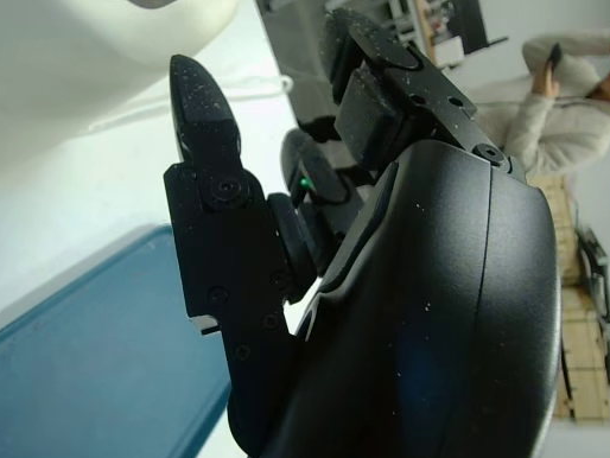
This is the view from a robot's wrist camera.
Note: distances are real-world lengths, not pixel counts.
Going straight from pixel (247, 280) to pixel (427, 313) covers 4 cm.
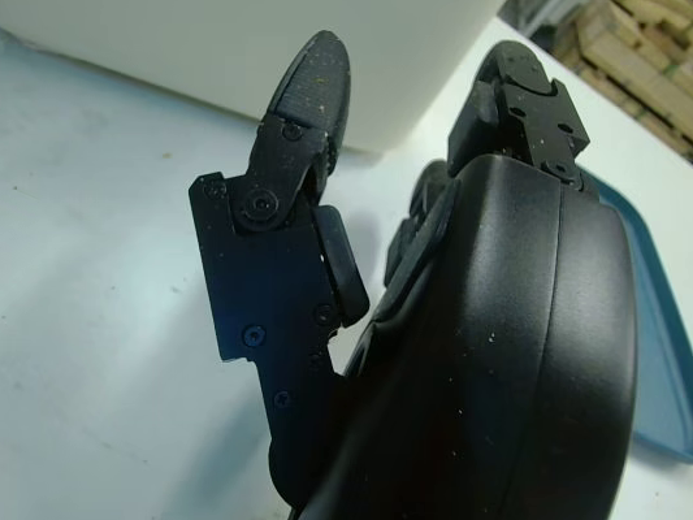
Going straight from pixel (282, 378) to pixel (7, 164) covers 19 cm.
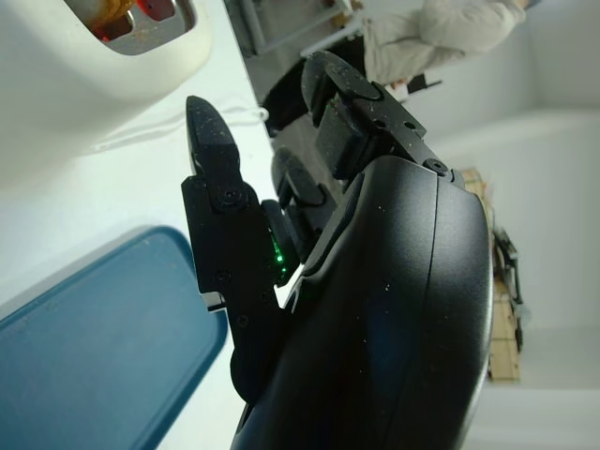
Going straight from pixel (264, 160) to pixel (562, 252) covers 284 cm.
